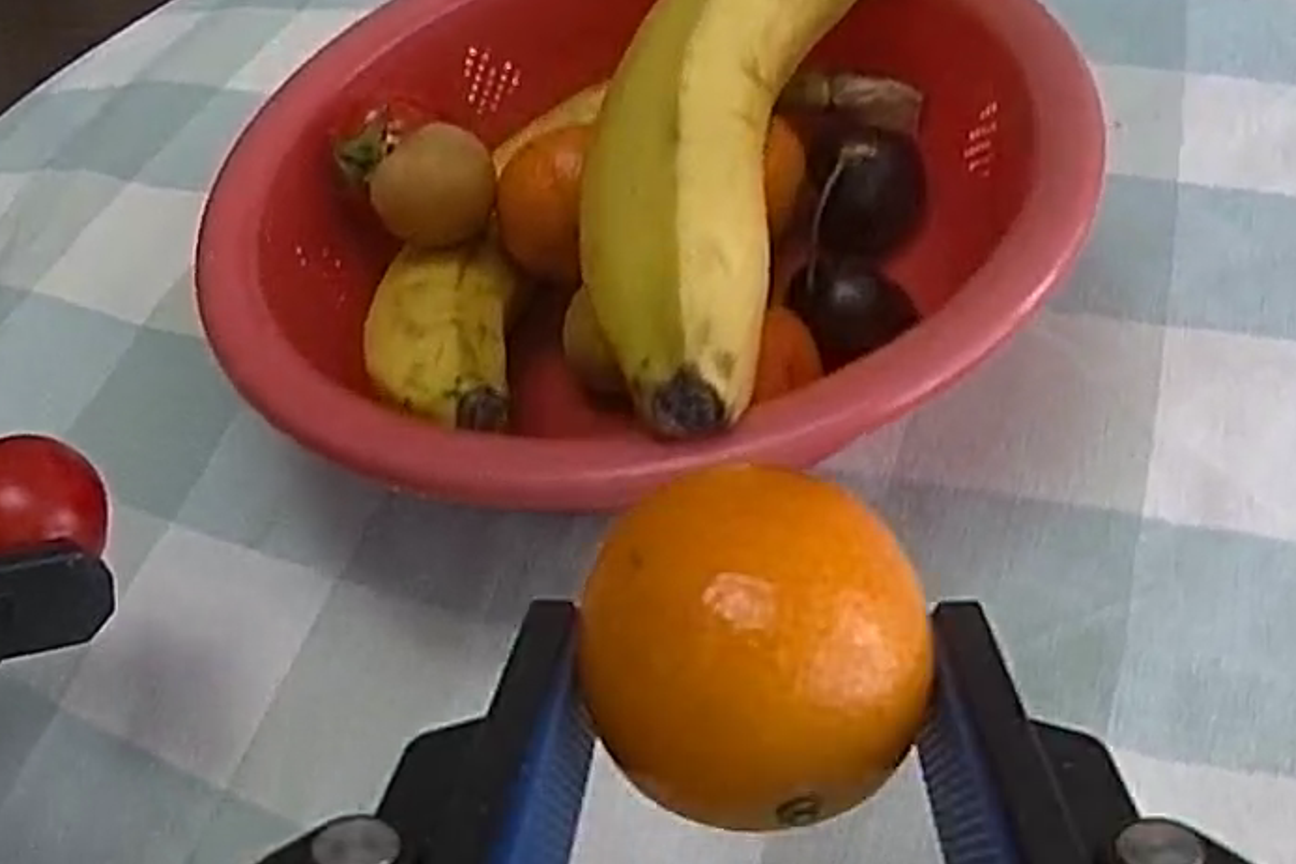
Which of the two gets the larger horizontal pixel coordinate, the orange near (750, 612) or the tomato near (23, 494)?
The orange.
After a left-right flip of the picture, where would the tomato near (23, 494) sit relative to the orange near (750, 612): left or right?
Right.
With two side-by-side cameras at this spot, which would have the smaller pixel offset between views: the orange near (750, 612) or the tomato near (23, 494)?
The tomato.
